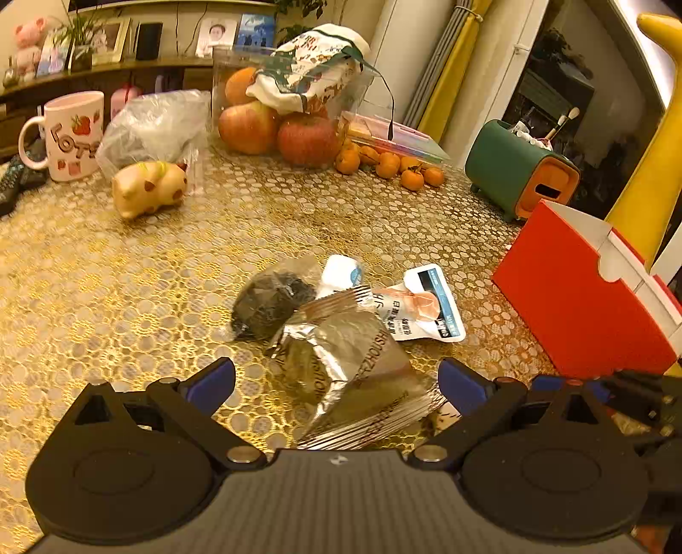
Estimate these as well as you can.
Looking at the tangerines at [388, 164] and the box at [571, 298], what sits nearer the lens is the box.
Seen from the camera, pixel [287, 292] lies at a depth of 19 cm.
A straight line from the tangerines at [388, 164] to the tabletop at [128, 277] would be 37 cm long.
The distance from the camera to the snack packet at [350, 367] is 15 cm.
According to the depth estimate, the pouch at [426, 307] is 24 cm from the camera.
